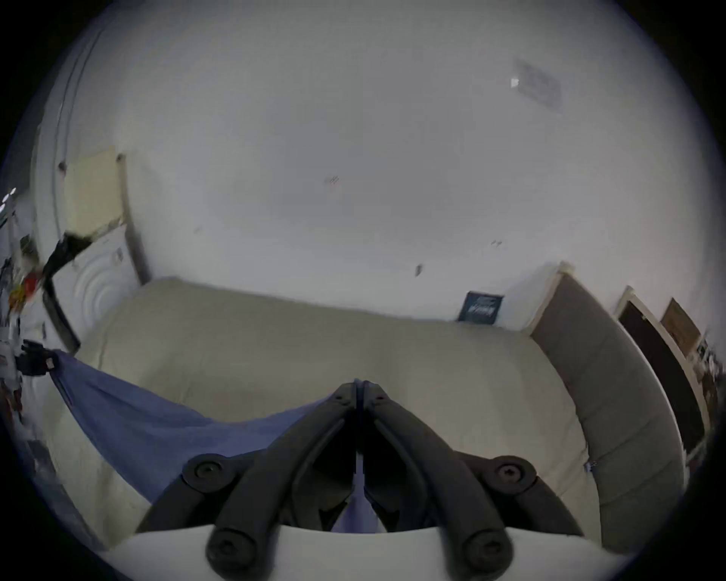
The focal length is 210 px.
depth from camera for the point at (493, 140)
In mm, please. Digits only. 504
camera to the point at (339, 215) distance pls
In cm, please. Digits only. 70.4
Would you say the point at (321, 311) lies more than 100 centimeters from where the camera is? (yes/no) no
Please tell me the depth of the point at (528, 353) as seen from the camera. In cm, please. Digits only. 59.5
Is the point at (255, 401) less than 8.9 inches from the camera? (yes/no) no
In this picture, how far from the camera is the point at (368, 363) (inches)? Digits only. 23.0
